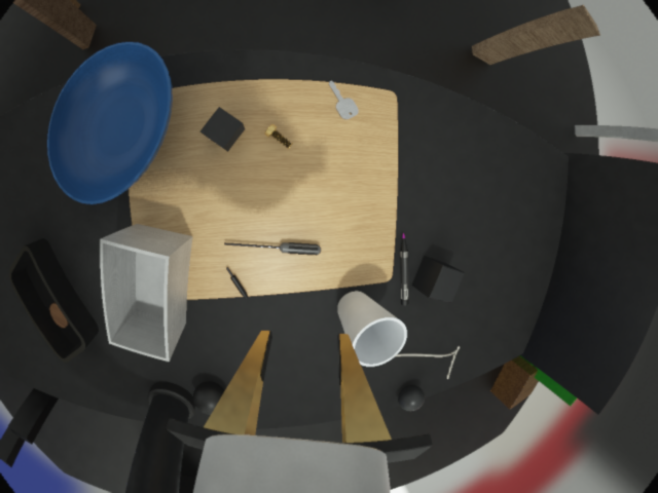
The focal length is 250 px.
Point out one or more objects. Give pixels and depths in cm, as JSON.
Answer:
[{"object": "key", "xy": [343, 104], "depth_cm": 27.6}, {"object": "cube", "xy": [223, 128], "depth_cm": 22.4}, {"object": "marker", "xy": [404, 272], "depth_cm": 35.5}, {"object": "plug", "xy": [238, 283], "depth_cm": 29.7}, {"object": "bolt", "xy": [278, 136], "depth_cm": 26.1}, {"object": "bin", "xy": [144, 289], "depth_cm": 26.9}]

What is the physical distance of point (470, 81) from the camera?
1194mm

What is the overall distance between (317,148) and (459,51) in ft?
5.50

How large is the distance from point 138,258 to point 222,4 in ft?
4.57

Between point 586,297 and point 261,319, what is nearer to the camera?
point 261,319

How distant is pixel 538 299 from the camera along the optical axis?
530 mm

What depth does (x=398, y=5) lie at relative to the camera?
956 millimetres

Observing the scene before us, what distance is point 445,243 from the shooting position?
376 mm

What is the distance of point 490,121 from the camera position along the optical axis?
13.50 inches

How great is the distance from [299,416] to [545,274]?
722 millimetres

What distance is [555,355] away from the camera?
470mm

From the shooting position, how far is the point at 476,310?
446 millimetres

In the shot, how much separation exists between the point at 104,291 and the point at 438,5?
2.11 meters

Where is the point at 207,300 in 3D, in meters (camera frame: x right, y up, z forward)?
(-0.165, -0.073, 0.303)

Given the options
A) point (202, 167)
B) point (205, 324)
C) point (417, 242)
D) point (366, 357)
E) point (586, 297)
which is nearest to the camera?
point (202, 167)

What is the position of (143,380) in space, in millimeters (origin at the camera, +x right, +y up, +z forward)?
(-325, -235, 304)

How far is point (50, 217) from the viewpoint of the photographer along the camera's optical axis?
20.2 centimetres

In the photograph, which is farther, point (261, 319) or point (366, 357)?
point (261, 319)
